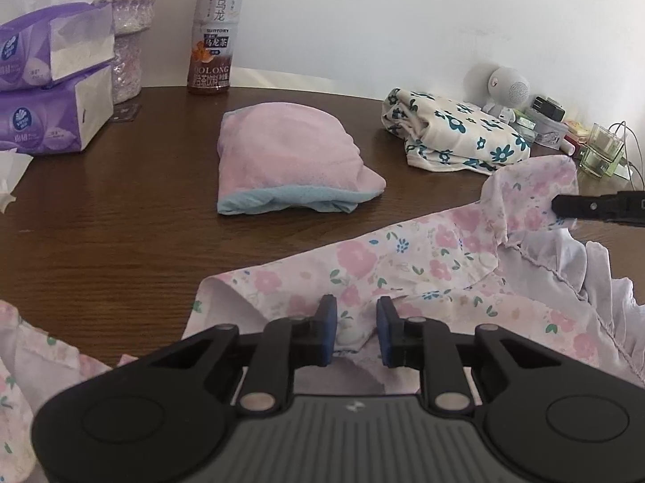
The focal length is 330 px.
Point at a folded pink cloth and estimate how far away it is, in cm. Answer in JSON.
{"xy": [289, 162], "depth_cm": 23.1}
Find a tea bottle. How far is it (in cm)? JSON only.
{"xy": [215, 29], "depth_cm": 33.9}
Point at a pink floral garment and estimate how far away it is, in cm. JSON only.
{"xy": [401, 260], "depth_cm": 19.8}
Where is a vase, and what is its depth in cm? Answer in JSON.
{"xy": [124, 17], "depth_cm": 25.4}
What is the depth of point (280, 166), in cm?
22.6
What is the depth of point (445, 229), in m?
0.232
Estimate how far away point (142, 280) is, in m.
0.155
